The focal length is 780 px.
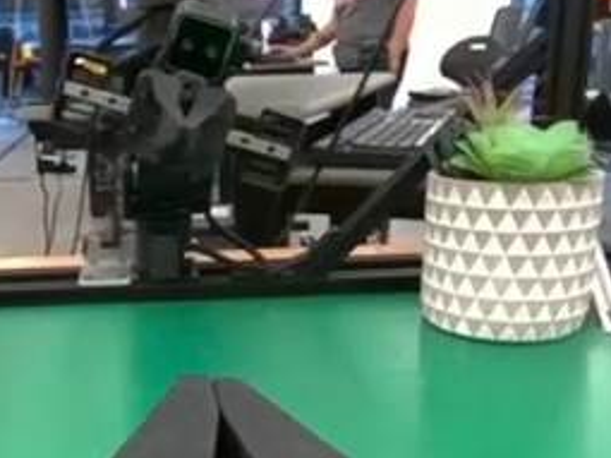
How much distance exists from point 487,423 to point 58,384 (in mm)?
294

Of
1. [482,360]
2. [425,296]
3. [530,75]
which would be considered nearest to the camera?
[482,360]

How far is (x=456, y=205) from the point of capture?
2.133ft

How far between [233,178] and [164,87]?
9.7cm

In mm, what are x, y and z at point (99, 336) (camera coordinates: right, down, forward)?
(-174, 91, 636)

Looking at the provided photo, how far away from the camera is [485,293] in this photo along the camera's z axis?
64.8 cm

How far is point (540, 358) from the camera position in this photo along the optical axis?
2.044ft

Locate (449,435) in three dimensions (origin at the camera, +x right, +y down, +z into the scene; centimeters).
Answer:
(8.6, 12.8, 50.4)

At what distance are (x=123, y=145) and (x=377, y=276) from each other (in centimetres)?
31.3

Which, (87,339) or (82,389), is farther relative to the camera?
(87,339)

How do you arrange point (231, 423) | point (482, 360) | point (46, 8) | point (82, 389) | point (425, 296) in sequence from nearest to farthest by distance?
point (231, 423) < point (82, 389) < point (482, 360) < point (425, 296) < point (46, 8)

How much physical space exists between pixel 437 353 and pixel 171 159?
0.26 m

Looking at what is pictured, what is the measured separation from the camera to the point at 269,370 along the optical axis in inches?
23.06

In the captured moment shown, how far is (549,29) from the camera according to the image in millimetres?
750

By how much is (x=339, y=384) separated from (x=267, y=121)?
0.20 meters

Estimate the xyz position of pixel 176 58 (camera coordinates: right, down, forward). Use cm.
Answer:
(-9.7, -12.6, 57.8)

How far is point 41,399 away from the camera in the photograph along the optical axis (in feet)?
1.71

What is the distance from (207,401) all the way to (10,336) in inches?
23.23

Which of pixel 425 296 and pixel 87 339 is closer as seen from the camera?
pixel 87 339

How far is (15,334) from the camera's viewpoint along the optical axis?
0.64 m

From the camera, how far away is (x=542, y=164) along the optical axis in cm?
64.3

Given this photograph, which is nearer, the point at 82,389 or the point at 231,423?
the point at 231,423

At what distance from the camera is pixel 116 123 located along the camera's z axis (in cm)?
56.2
